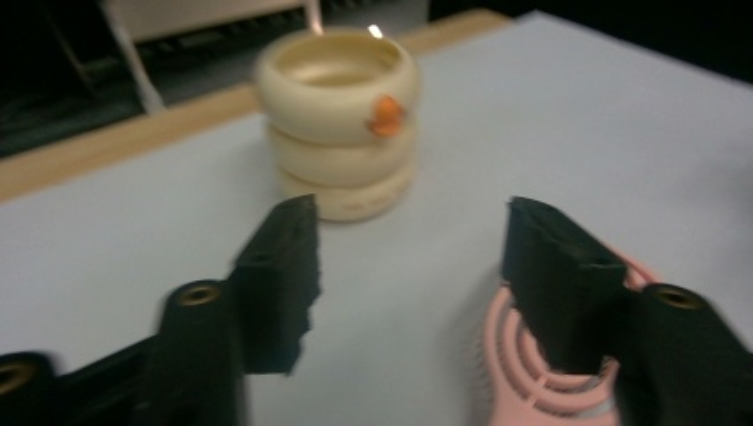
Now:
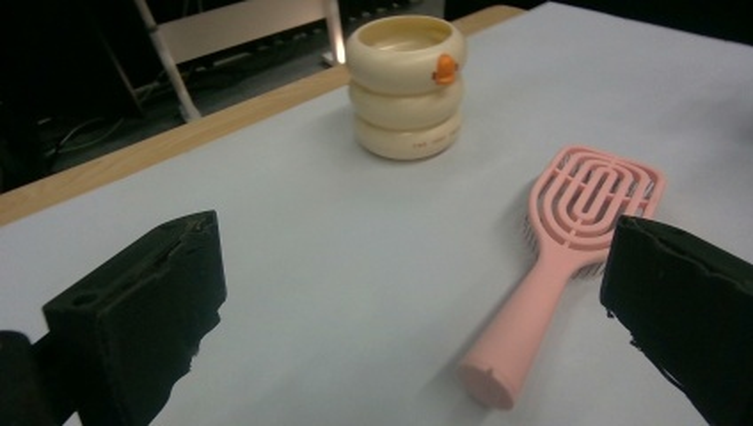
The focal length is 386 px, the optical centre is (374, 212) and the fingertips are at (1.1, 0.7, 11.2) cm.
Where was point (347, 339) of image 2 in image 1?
out of view
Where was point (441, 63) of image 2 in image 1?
[380, 108]
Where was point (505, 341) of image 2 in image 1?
out of view
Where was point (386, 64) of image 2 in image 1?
[304, 106]
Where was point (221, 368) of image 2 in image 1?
out of view
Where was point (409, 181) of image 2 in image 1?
[336, 254]
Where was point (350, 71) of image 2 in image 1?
[262, 108]
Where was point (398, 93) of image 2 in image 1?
[324, 142]
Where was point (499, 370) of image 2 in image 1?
out of view
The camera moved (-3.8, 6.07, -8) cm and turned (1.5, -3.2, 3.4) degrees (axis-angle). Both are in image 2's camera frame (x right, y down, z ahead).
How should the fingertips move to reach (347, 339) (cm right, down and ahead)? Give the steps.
In image 1: out of view, so can't triangulate
Depth ≈ 23.1 cm
Right of the camera = (x − centre x) × depth ÷ focal length = (347 − 374) × 23.1 ÷ 386 = -1.6 cm
Down from the camera = (y − centre y) × depth ÷ focal length = (339 − 212) × 23.1 ÷ 386 = 7.6 cm
From the fingertips = (right, down, depth) − fingertips = (-1.6, 7.6, 23.1) − (1.1, 0.7, 11.2) = (-2.7, 6.9, 11.9) cm
Would the fingertips close on that exact spot? no
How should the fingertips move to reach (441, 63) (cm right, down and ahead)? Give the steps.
In image 1: (380, 108)
Lens distortion: small
Without the rotation = (380, 108) rotated by (-1.5, 3.2, -3.4) degrees = (396, 118)
Parallax in y = 118 − 63 = 55 px
Pixels from centre = 118 − 212 = -94 px
Depth = (focal length × move down − pixels from centre × move ahead) ÷ parallax = (386 × 6.07 − (-94) × (-8)) ÷ 55 = (2343.02 − 752) ÷ 55 = 1591.02 ÷ 55 = 28.9 cm
Right of the camera = (x − centre x) × depth ÷ focal length = (441 − 374) × 28.9 ÷ 386 = 5.0 cm
Down from the camera = (y − centre y) × depth ÷ focal length = (63 − 212) × 28.9 ÷ 386 = -11.2 cm
From the fingertips = (right, down, depth) − fingertips = (5.0, -11.2, 28.9) − (1.1, 0.7, 11.2) = (3.9, -11.9, 17.7) cm
Would the fingertips close on that exact spot? no
